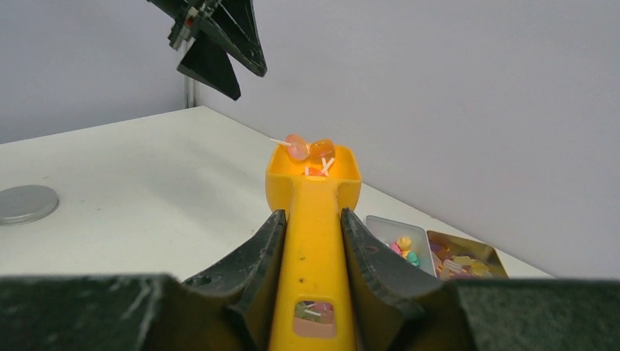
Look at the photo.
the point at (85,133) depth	716 mm
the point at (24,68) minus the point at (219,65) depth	250 mm
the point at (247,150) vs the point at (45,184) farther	the point at (247,150)
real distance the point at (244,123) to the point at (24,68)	459 mm
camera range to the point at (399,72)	602 mm
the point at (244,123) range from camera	902 mm
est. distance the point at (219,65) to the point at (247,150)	379 mm
